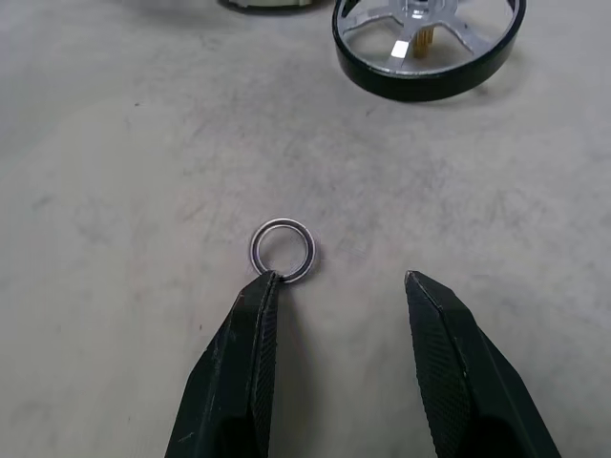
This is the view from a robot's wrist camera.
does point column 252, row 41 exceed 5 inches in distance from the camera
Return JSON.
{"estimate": true}

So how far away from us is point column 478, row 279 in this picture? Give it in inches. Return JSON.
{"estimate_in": 4.4}

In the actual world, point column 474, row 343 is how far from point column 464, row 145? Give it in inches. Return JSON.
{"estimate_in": 3.7}

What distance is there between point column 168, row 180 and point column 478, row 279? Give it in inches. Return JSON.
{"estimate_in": 4.3}

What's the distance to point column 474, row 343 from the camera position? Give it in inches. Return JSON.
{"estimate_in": 2.8}

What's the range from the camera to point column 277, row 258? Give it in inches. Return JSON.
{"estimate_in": 4.6}

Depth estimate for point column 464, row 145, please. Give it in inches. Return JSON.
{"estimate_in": 5.6}

